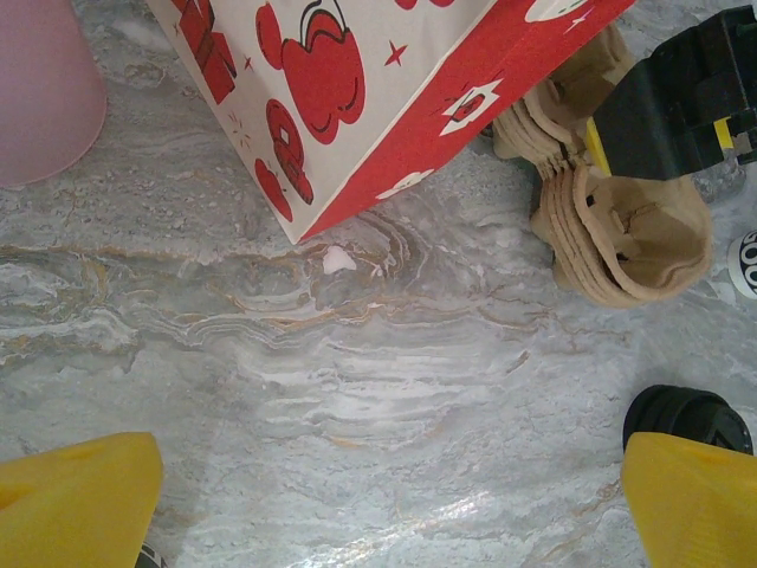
> Moving your eyes downward from the top of the picture, which do you hit first: the lid near (x=686, y=414) or the carrier near (x=627, y=237)?
the carrier
> Gripper's trailing side when heading for the carrier near (x=627, y=237), camera view: left or right?
left
> From the camera's view, the lid near (x=686, y=414) is not on which side of the pink cup near (x=41, y=89): right or left?
left
